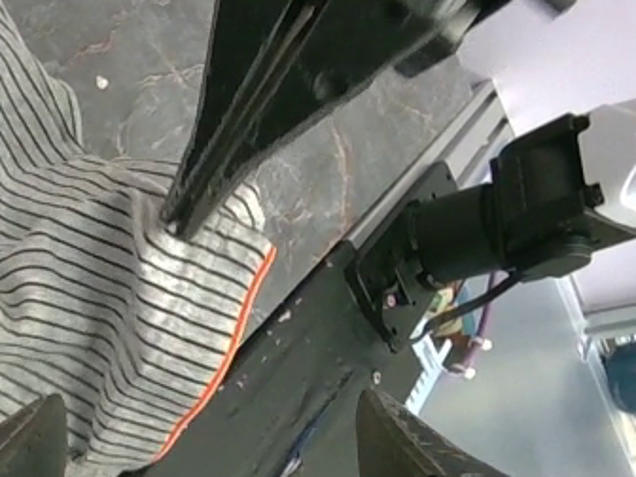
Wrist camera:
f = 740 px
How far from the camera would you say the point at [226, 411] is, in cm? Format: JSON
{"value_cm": 36.5}
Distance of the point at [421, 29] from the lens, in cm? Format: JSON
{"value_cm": 15.2}
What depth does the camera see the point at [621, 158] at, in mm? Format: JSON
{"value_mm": 446}
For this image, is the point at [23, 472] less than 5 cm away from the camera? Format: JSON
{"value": false}
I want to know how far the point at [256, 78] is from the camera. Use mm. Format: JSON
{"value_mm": 188}
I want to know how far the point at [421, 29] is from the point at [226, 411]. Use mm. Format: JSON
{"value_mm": 257}
